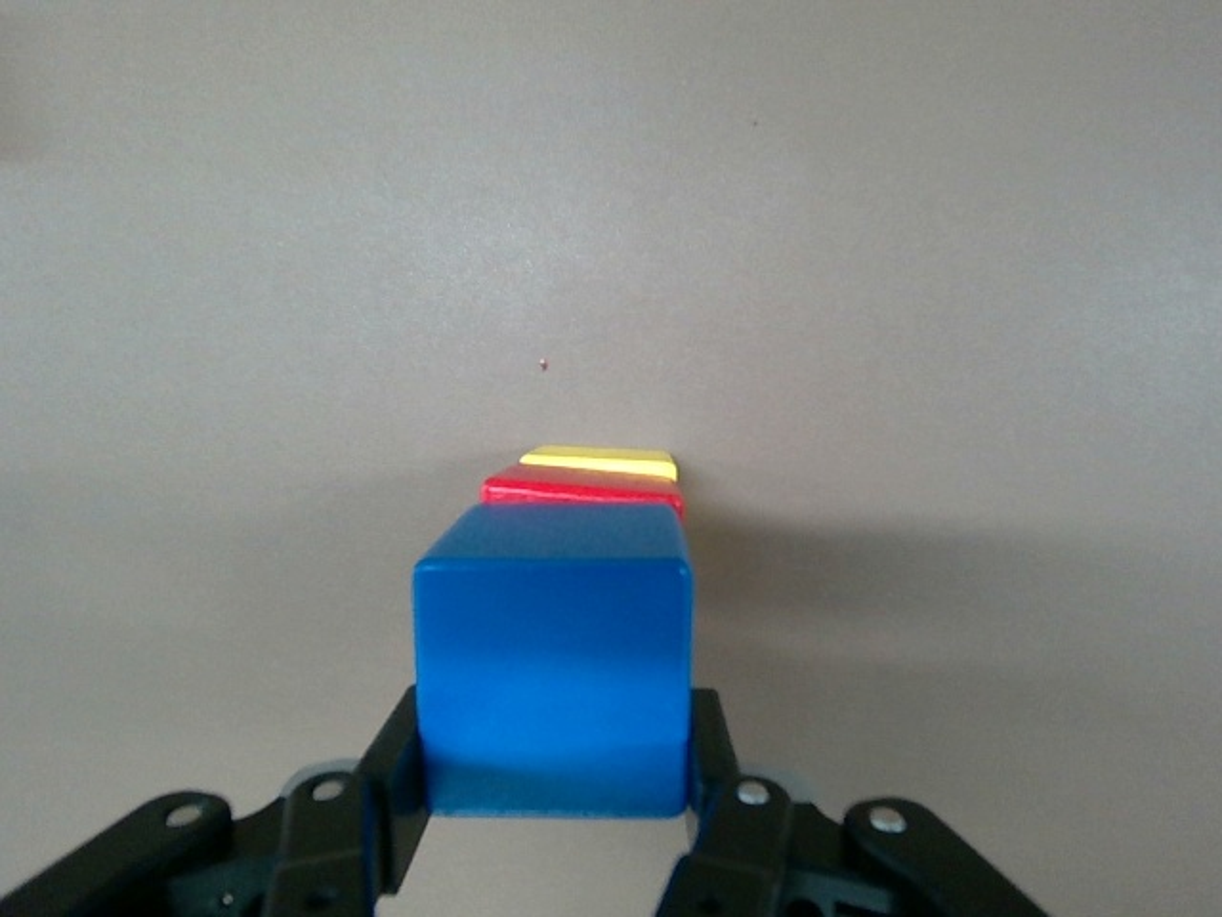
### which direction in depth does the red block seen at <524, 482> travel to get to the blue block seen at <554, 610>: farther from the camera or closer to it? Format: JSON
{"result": "closer"}

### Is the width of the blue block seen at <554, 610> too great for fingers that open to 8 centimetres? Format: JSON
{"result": false}

